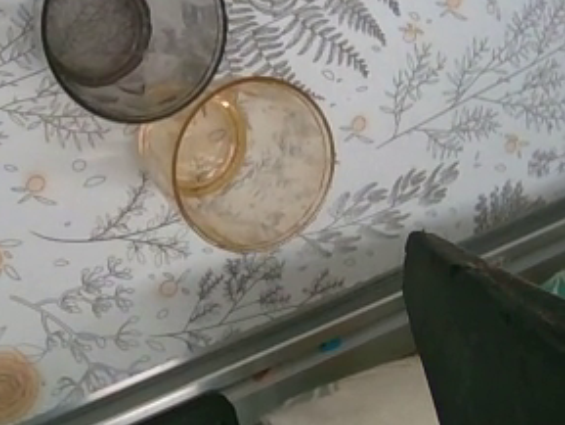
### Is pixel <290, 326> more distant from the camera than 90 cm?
nope

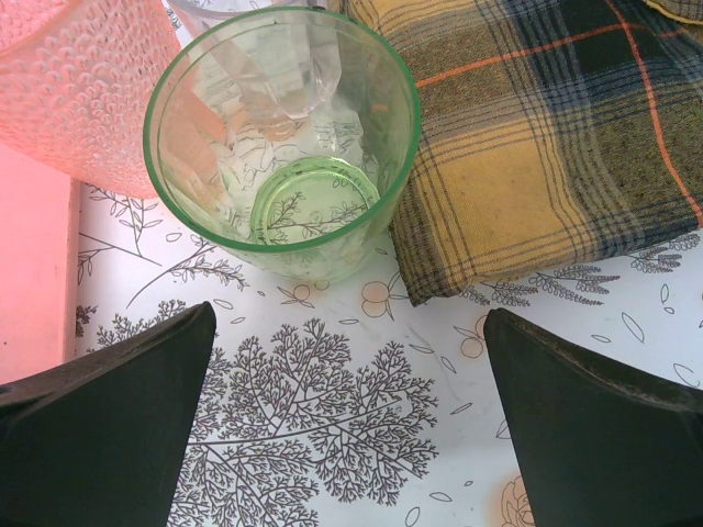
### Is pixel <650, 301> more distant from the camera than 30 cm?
nope

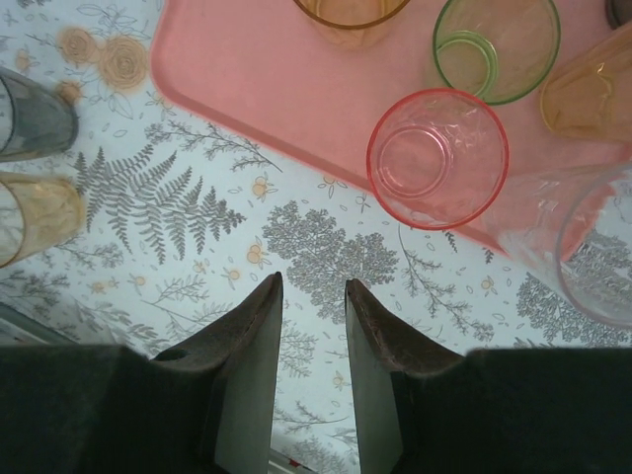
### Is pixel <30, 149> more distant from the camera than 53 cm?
nope

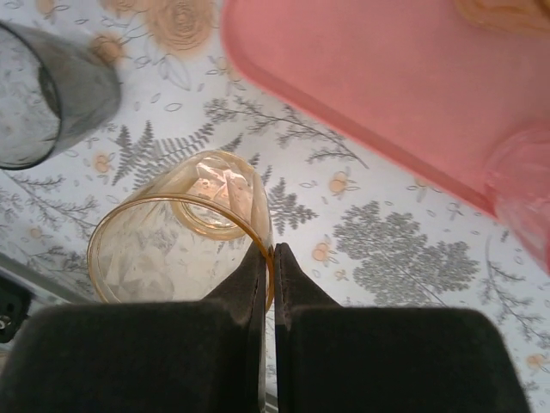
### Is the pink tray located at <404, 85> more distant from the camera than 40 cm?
nope

